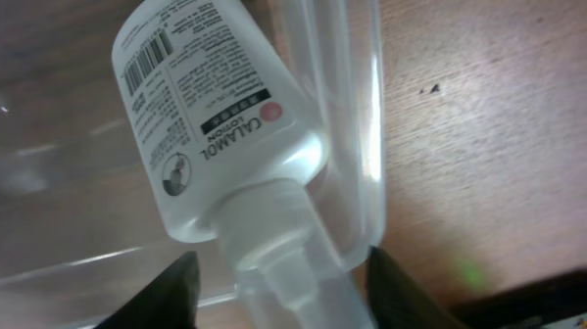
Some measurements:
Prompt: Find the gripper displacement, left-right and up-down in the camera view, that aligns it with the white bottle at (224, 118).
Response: Left: 1.3 cm; up: 4.1 cm.

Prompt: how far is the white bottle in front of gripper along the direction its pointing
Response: 1.7 cm.

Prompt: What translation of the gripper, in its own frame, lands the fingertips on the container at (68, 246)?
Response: Left: 13.9 cm; down: 7.7 cm; forward: 9.6 cm.

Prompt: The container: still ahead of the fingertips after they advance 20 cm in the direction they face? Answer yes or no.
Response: No.

